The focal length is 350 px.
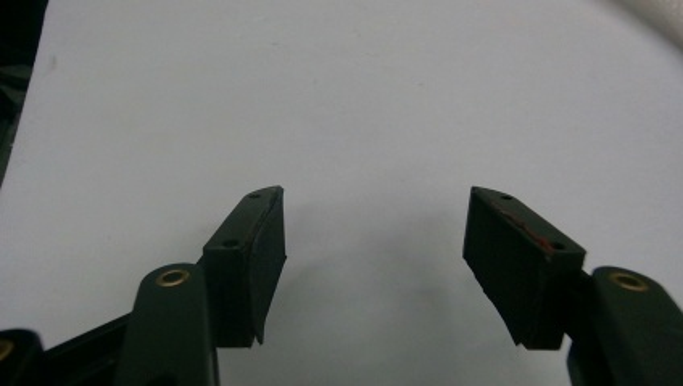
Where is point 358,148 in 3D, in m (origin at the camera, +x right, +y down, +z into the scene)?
(0.007, -0.019, 0.150)

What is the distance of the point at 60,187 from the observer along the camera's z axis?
0.453 feet

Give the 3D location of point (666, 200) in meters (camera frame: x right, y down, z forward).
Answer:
(0.129, 0.003, 0.138)

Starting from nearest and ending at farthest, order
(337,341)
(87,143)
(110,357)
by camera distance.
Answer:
1. (110,357)
2. (337,341)
3. (87,143)

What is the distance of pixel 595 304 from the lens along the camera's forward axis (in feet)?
0.201

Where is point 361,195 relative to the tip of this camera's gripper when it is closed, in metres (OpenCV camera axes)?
(-0.002, -0.007, 0.024)

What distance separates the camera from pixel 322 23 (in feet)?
0.655

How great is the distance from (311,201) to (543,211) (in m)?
0.090

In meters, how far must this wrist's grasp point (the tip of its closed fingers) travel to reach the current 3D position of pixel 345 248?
0.019

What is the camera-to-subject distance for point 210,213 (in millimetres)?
132

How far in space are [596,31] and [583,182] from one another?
4.69 inches

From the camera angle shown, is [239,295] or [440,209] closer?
[239,295]

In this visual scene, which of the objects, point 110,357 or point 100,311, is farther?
point 100,311

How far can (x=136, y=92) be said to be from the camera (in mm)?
167

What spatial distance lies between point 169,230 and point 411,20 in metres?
0.173

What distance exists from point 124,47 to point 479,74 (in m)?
0.188

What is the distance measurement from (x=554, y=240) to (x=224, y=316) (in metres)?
0.069

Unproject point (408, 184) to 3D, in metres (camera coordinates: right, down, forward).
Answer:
(0.027, -0.004, 0.141)

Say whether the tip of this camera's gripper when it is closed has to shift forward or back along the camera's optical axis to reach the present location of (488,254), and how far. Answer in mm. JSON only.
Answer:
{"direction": "back", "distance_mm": 26}

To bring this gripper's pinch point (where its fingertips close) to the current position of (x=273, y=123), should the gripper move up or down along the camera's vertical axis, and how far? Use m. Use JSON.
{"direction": "up", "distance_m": 0.039}

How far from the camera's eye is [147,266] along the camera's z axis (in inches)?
4.79

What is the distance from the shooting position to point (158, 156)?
5.75 inches

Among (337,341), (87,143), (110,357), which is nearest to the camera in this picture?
(110,357)

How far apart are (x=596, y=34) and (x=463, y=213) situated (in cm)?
15.6

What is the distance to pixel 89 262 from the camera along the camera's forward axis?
0.399 feet

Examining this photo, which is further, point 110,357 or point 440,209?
point 440,209

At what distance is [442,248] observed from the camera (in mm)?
126
